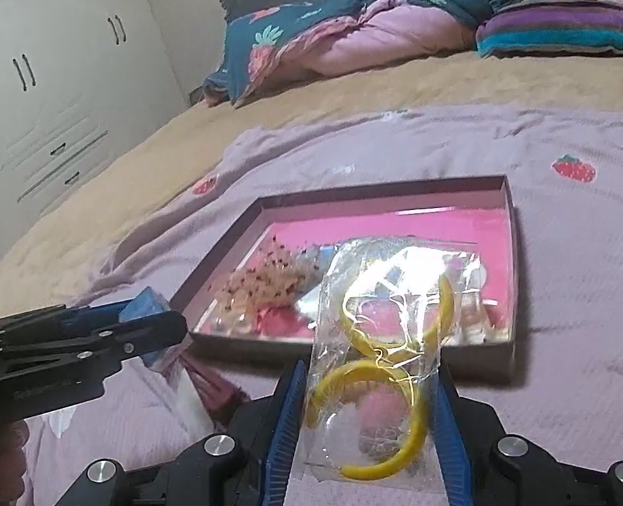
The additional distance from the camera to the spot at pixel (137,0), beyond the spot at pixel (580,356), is 2104mm.
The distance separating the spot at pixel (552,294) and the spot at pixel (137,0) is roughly 3171mm.
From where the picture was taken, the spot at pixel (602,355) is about 209mm away.
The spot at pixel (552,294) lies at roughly 270mm from the camera.
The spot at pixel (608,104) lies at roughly 545mm from the camera.
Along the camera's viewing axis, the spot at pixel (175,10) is 2398mm out.
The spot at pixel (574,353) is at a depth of 221mm.
